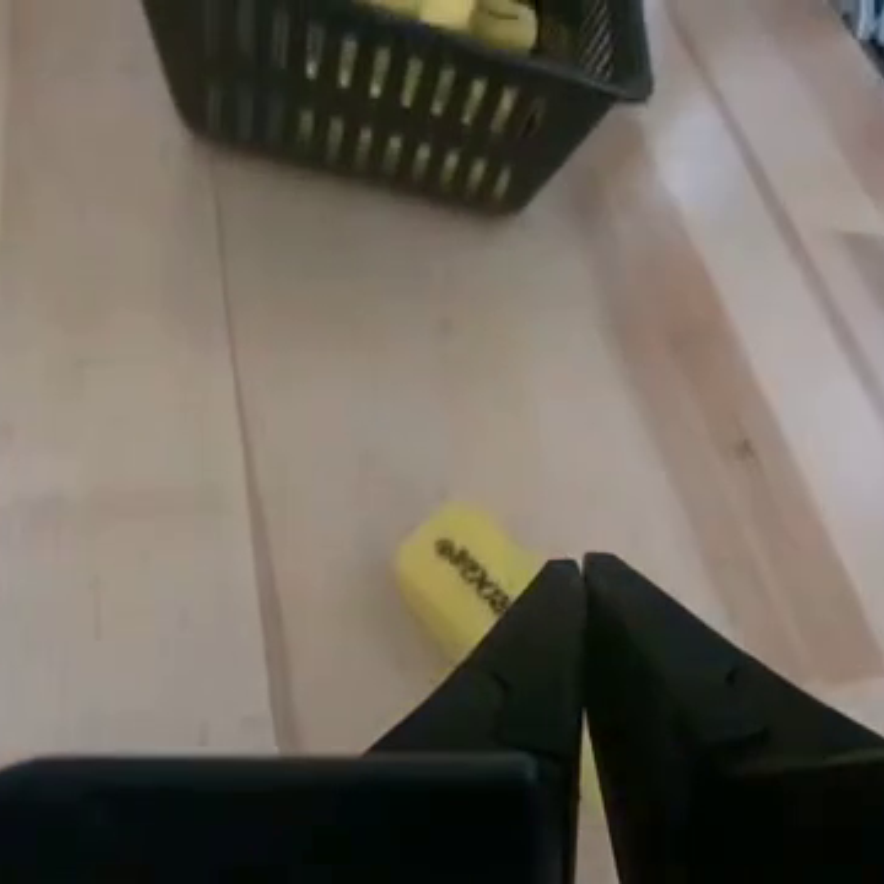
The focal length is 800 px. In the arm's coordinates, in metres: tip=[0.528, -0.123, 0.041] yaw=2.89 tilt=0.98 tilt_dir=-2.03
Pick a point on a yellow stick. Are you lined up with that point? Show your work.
Yellow stick: pixel (472, 578)
Spot straight below the gripper: (496, 691)
Error right in the image ≈ -0.008 m
Error up in the image ≈ 0.016 m
Image right, in the arm's axes = (cos(yaw), sin(yaw)) = (cos(2.89), sin(2.89)) = (-0.969, 0.249)
Image up, in the arm's axes = (-sin(yaw), cos(yaw)) = (-0.249, -0.969)
Move = error right · image right + error up · image up = -0.008 · (-0.969, 0.249) + 0.016 · (-0.249, -0.969) = (0.004, -0.017) m
New position = tip + move = (0.528, -0.123) + (0.004, -0.017) = (0.532, -0.140) m
Distance to move = √(0.004² + (-0.017)²) = 0.017 m
Lined up (within 0.02 m)? 0.017 < 0.02, so yes
